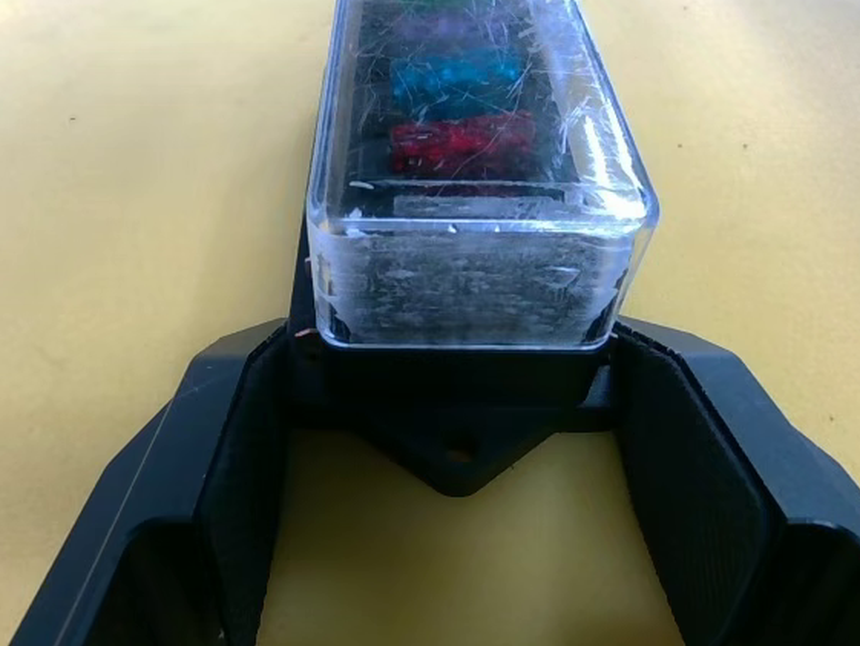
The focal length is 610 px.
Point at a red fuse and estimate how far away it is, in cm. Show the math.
Location: (483, 148)
Edge pixels: (393, 145), (532, 145)
Size in the image = 532 − 393 = 139 px
Physical size ≈ 1.7 cm
Depth = focal length × physical size / size in the image = 610 × 1.7 / 139 = 7.5 cm
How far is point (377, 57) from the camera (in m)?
0.092
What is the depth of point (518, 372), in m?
0.078
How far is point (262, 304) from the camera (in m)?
0.108
